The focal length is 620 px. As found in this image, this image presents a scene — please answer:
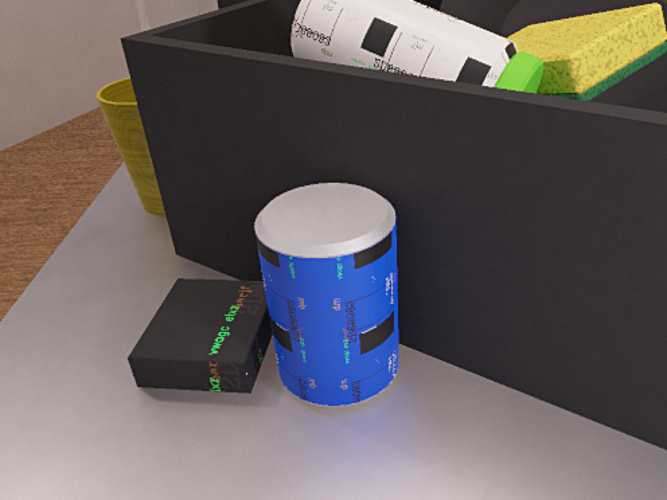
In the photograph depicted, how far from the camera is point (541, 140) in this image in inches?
10.85

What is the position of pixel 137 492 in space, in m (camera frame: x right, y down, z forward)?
(-0.099, 0.124, 0.319)

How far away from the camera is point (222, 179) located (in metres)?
0.428

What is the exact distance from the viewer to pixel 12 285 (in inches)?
71.76

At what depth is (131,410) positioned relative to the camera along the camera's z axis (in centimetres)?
36.8

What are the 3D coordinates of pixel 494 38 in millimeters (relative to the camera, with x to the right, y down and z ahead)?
(88, -115, 340)

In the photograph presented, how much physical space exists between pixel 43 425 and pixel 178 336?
0.292ft

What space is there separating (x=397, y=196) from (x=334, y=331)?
0.082 m

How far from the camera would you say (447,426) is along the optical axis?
33.8cm

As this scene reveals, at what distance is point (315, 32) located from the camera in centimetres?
36.2

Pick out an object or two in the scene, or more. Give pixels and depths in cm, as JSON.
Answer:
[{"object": "box", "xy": [205, 338], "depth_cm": 37.9}, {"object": "can", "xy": [331, 290], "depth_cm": 30.8}, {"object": "sponge", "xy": [593, 49], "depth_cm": 34.1}]

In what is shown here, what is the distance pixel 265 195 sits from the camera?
40.9 centimetres

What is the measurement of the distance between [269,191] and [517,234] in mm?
167

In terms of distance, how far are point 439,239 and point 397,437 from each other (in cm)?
11.0

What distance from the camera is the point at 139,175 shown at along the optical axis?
1.799 feet
